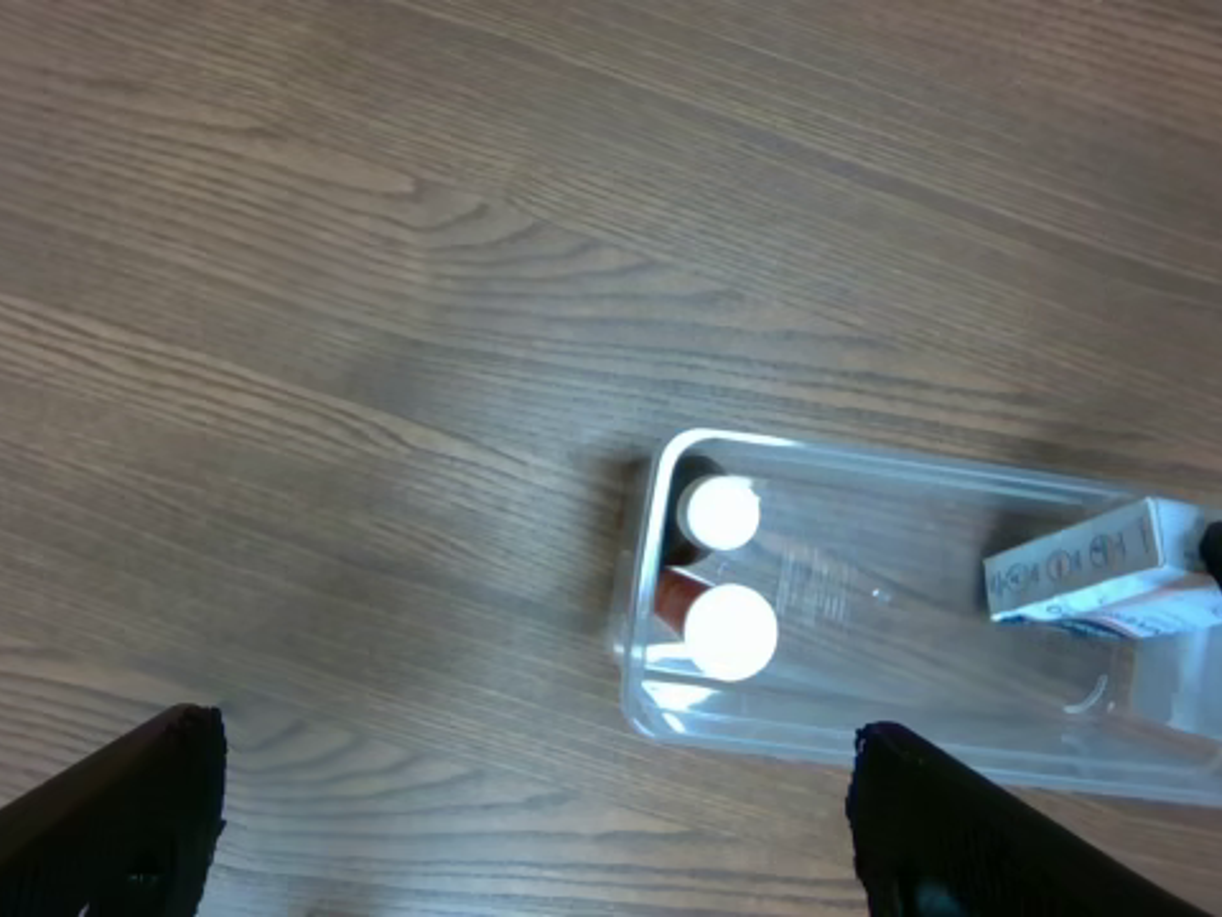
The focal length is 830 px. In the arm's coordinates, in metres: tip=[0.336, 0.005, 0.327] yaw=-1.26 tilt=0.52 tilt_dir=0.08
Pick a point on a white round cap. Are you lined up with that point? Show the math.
White round cap: pixel (731, 632)
Where the gripper would land: (450, 559)
Error right in the image ≈ 0.098 m
Error up in the image ≈ -0.017 m
Image right, in the arm's axes = (cos(yaw), sin(yaw)) = (cos(-1.26), sin(-1.26)) = (0.306, -0.952)
Image up, in the arm's axes = (-sin(yaw), cos(yaw)) = (0.952, 0.306)
Move = error right * image right + error up * image up = 0.098 * (0.306, -0.952) + (-0.017) * (0.952, 0.306) = (0.014, -0.098) m
New position = tip + move = (0.336, 0.005) + (0.014, -0.098) = (0.350, -0.093) m
Length of the move = sqrt(0.014^2 + (-0.098)^2) = 0.099 m
Lined up (within 0.02 m)? 0.099 >= 0.02, so no
